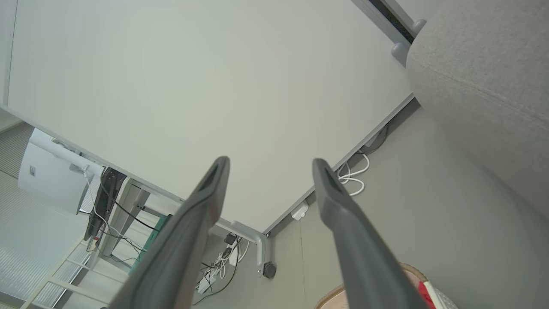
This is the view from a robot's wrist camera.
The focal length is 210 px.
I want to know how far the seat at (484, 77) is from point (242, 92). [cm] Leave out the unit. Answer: 59.2
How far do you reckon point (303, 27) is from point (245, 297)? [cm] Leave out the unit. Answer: 118.8
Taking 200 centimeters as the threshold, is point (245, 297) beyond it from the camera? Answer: no
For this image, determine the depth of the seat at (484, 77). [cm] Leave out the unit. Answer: 22.1
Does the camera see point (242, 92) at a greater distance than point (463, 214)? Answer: yes
